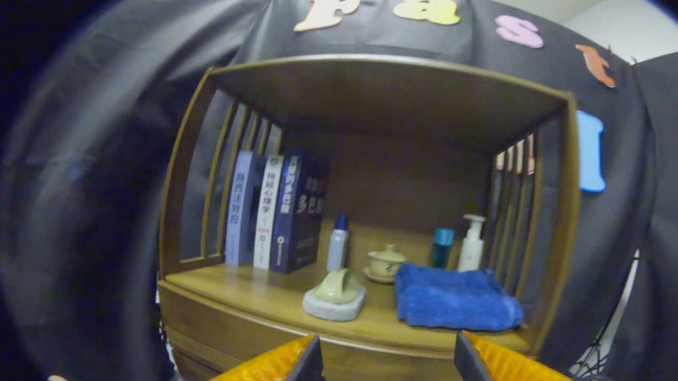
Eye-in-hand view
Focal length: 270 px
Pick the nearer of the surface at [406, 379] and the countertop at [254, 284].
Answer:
The surface at [406, 379].
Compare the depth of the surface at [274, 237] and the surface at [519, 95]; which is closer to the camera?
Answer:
the surface at [519, 95]
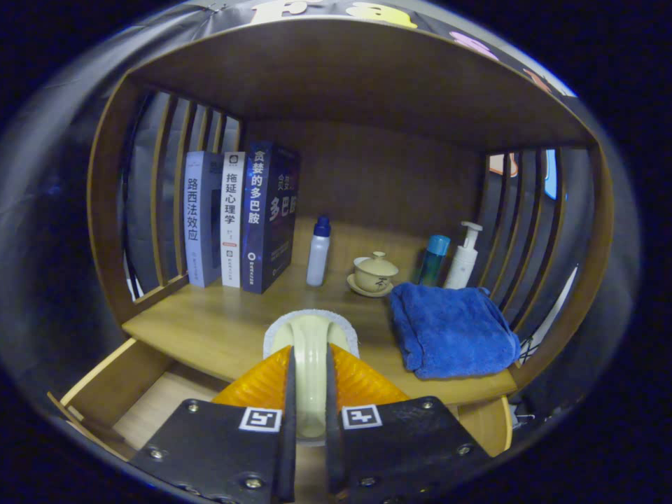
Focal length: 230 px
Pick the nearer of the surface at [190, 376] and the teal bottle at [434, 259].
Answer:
The surface at [190, 376].
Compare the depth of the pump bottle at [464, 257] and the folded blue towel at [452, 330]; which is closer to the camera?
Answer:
the folded blue towel
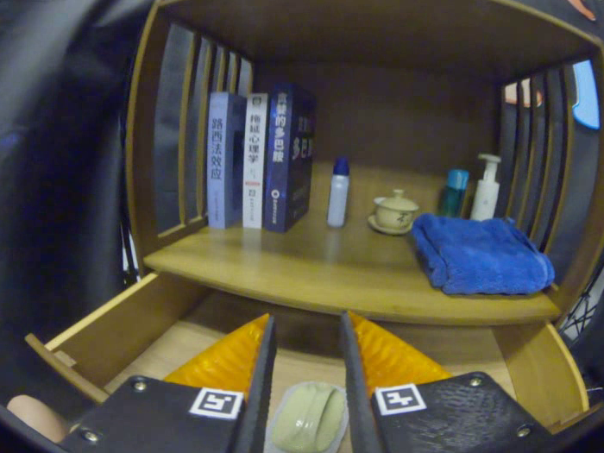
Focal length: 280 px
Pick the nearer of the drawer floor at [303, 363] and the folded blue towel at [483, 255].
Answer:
The folded blue towel.
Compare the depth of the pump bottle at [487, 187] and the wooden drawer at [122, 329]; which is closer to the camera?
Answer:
the wooden drawer
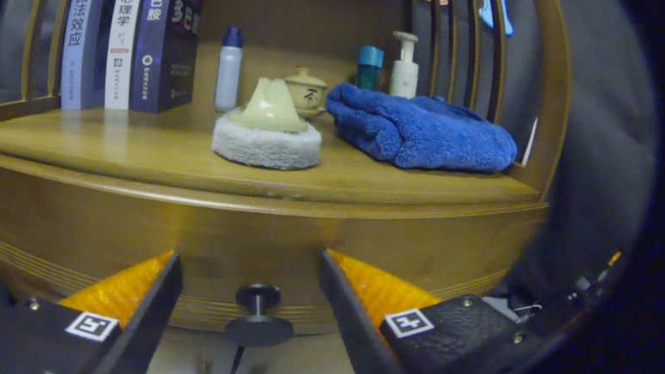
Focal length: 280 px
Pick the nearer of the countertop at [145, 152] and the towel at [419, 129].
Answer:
The countertop.
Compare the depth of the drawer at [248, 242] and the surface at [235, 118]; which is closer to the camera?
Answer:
the drawer at [248, 242]
